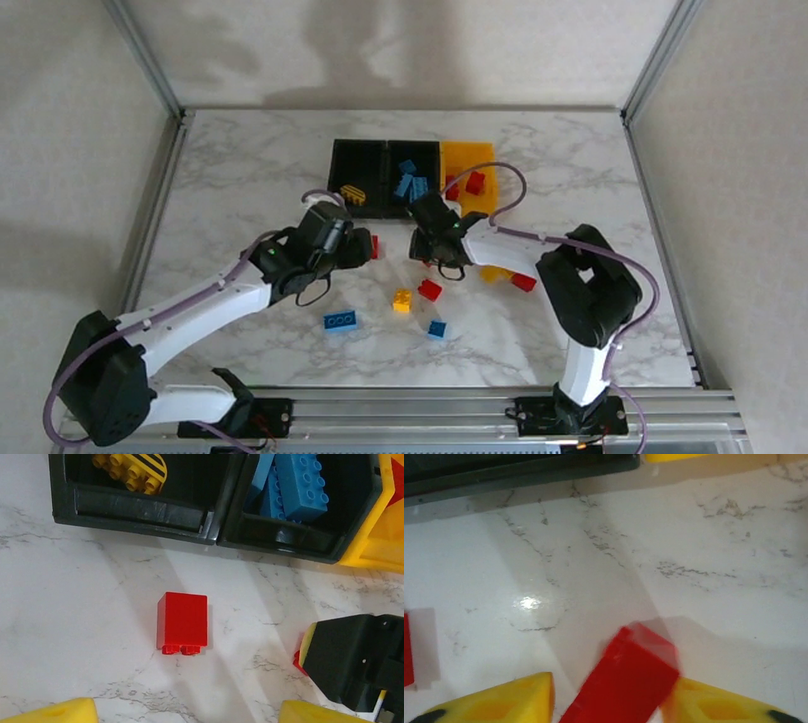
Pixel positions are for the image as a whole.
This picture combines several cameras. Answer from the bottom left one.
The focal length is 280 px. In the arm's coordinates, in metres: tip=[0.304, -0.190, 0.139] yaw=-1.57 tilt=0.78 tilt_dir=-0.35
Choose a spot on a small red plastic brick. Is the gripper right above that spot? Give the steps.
Small red plastic brick: pixel (183, 621)
Going straight down, the gripper lands at: (134, 697)
Offset right in the image ~ 0.028 m
Offset up in the image ~ 0.054 m
Image right, in the arm's axes = (cos(yaw), sin(yaw)) = (cos(-1.57), sin(-1.57)) = (0.001, -1.000)
Image up, in the arm's axes = (-sin(yaw), cos(yaw)) = (1.000, 0.001)
Move = offset right * image right + offset up * image up = 0.028 * (0.001, -1.000) + 0.054 * (1.000, 0.001) = (0.054, -0.028) m
Target = tip + move = (0.304, -0.190) + (0.054, -0.028) = (0.358, -0.218) m
Distance to move = sqrt(0.054**2 + (-0.028)**2) = 0.061 m
Lined up (within 0.02 m)? 0.061 >= 0.02, so no
